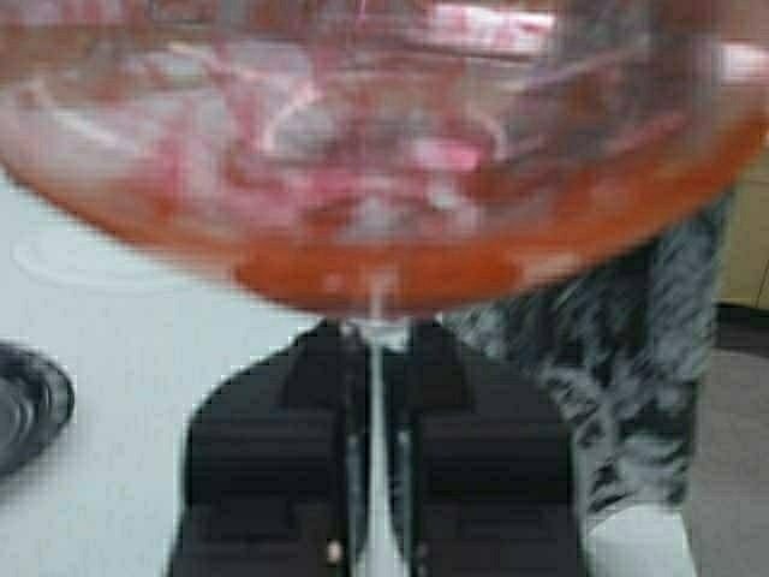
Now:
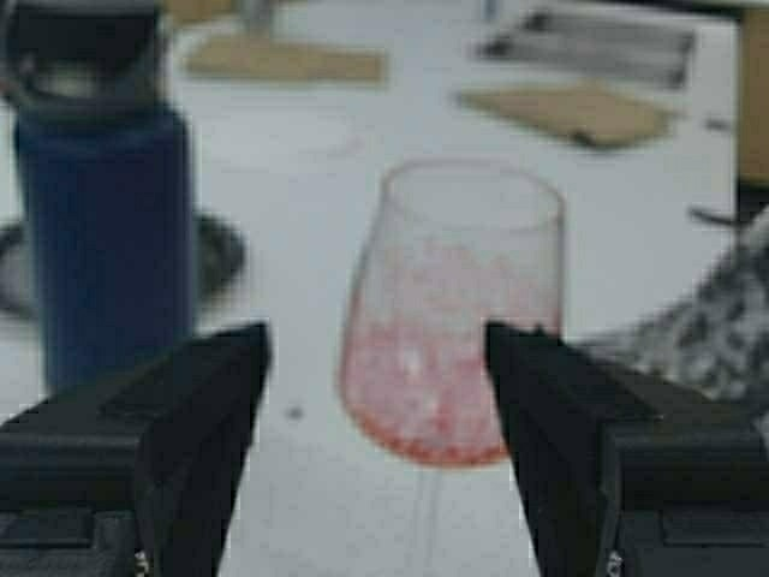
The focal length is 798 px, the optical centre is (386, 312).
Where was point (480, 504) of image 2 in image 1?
out of view
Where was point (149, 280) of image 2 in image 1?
out of view
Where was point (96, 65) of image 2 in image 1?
out of view
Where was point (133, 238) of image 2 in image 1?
out of view
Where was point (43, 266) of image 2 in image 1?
out of view
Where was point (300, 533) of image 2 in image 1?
out of view
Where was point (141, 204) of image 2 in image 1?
out of view
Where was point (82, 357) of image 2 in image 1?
out of view
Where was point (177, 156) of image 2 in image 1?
out of view
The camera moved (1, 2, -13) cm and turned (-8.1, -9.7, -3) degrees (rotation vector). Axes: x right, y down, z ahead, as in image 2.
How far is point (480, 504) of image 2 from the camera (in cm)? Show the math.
In image 1: out of view, so can't triangulate
Estimated depth ≈ 43.3 cm
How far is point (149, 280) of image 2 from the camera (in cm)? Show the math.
In image 1: out of view, so can't triangulate
Estimated depth ≈ 44.6 cm
